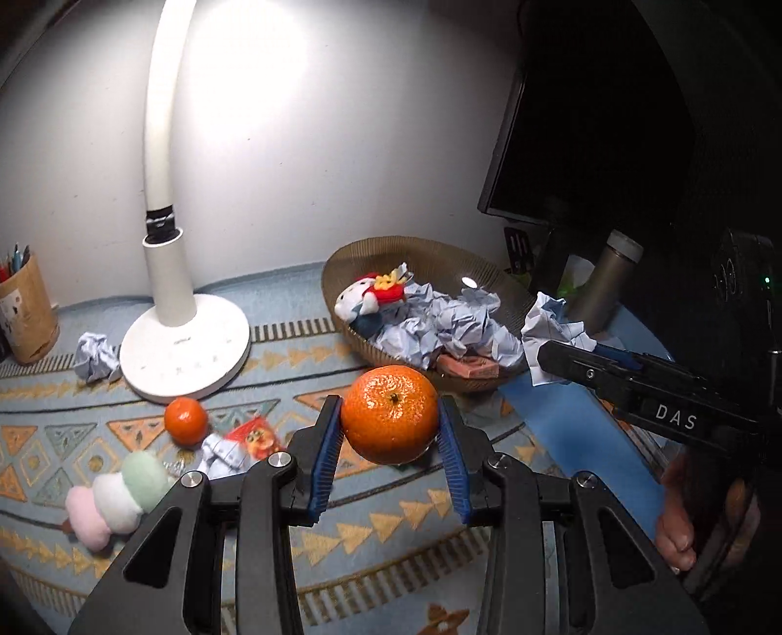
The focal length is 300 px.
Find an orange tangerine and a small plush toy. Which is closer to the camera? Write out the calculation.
Orange tangerine: pixel (389, 414), depth ~ 9.8 cm
Small plush toy: pixel (367, 295), depth ~ 25.7 cm
Comparison: 9.8 < 25.7
Answer: orange tangerine
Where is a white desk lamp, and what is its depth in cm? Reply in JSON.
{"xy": [185, 342], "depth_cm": 26.2}
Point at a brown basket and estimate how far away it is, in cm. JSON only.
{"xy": [361, 254], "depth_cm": 40.0}
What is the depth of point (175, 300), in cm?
26.0
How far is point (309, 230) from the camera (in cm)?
36.8
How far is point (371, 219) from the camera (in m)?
0.397
